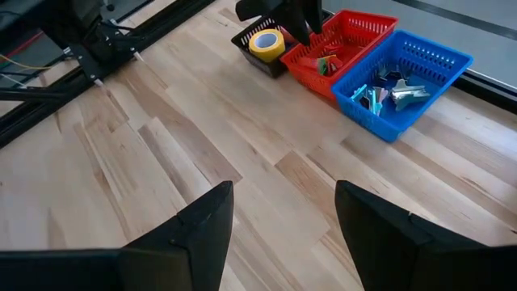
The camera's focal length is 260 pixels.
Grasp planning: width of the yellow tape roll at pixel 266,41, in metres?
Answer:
0.060 metres
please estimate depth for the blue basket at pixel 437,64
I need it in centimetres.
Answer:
37.1 centimetres
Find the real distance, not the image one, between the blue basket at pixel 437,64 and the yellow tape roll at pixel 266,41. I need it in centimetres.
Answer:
27.3 centimetres
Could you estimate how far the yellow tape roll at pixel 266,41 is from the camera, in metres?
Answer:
0.474 metres
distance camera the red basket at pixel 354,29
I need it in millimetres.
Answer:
452 millimetres
